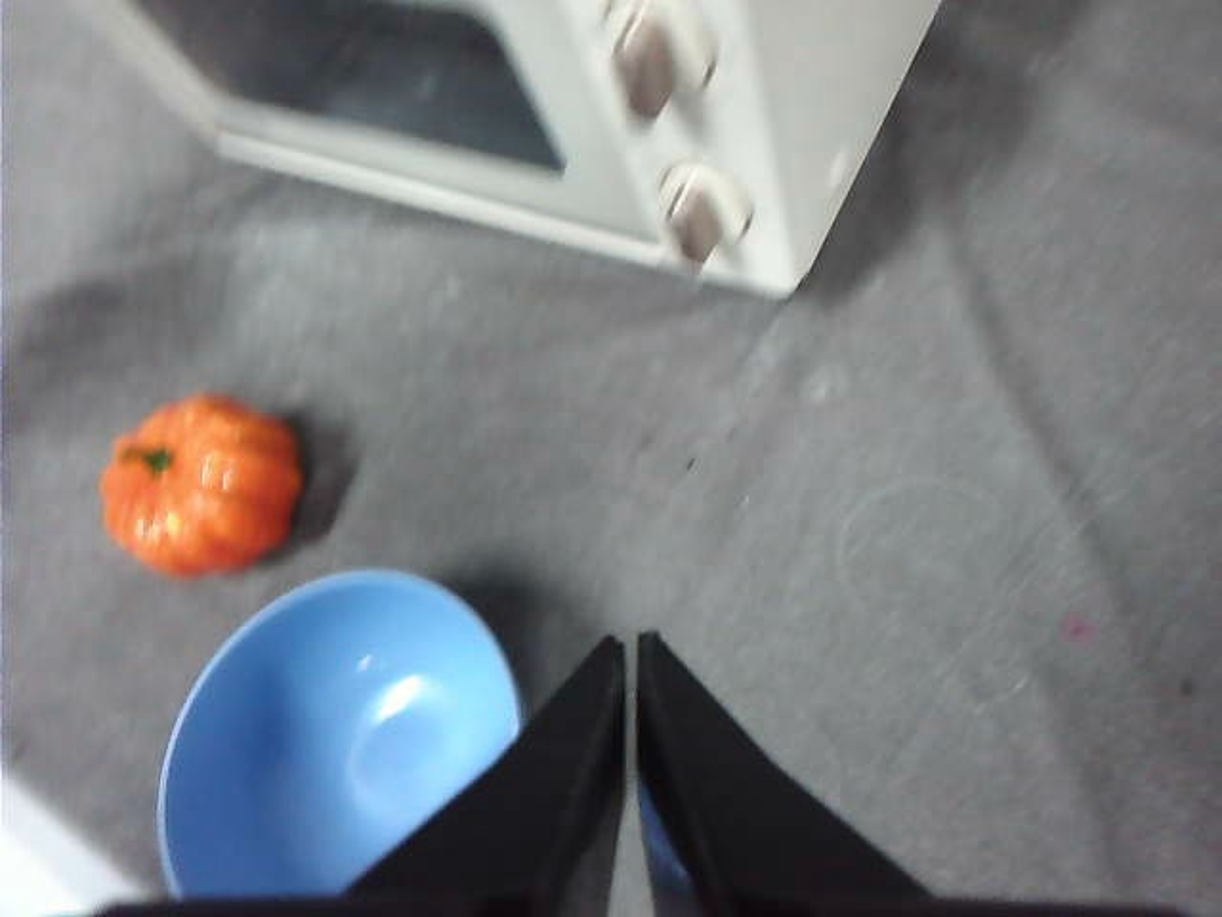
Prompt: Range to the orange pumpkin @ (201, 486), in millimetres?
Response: 368

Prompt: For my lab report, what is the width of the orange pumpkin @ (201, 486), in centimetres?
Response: 8

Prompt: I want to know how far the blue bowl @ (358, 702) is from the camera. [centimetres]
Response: 36

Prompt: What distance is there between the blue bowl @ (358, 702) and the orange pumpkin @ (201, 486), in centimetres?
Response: 11

